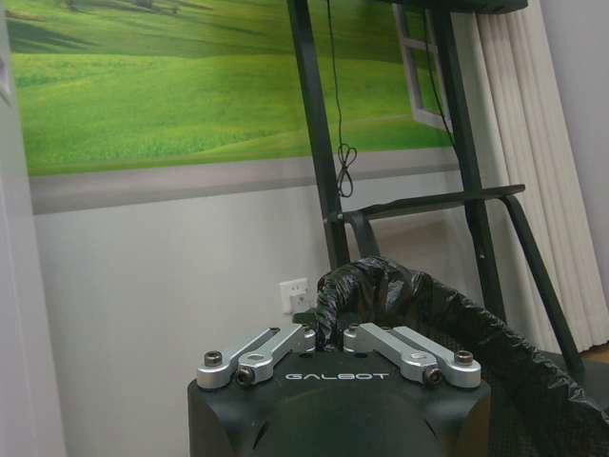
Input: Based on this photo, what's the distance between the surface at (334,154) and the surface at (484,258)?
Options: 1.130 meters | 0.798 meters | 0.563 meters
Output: 0.563 meters
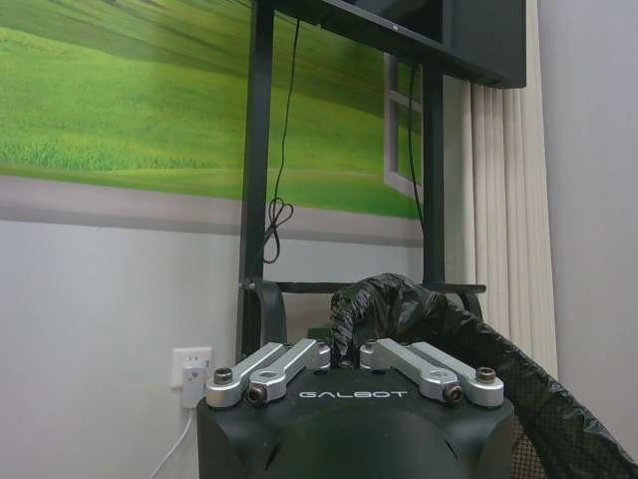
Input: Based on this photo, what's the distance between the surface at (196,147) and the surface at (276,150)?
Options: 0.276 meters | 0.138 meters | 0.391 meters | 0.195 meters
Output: 0.195 meters
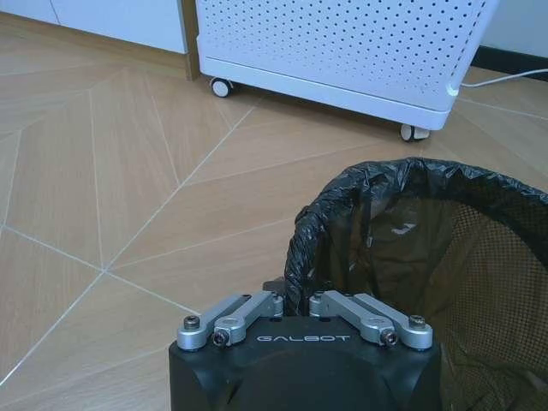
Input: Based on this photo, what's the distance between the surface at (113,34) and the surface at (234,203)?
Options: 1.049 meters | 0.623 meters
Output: 0.623 meters
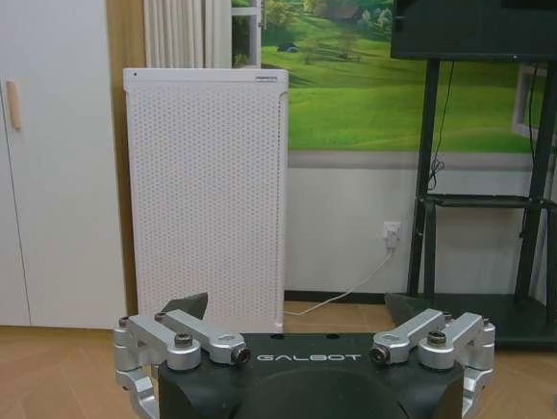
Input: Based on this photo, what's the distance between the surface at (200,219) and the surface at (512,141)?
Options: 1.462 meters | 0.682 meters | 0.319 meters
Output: 1.462 meters
